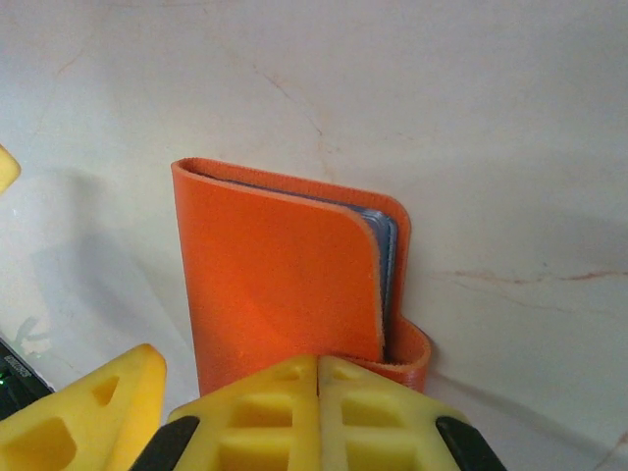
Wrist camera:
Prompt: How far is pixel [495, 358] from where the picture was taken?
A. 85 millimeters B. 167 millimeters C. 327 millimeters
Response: A

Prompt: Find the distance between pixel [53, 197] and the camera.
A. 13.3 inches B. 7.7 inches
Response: B

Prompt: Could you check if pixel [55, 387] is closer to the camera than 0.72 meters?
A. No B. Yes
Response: B

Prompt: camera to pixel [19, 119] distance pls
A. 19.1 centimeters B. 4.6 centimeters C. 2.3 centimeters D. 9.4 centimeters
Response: A

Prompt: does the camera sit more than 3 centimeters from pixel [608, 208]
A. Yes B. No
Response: A

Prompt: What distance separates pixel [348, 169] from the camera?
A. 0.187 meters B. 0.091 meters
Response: B

